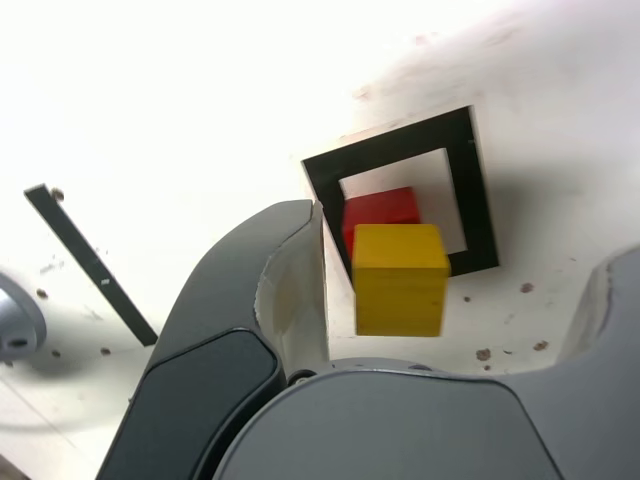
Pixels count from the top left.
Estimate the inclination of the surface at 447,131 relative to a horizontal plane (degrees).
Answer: 0 degrees
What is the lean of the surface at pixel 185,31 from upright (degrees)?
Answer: 90 degrees
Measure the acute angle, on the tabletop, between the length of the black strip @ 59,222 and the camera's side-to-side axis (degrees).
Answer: 68 degrees
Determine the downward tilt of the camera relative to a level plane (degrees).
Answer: 59 degrees
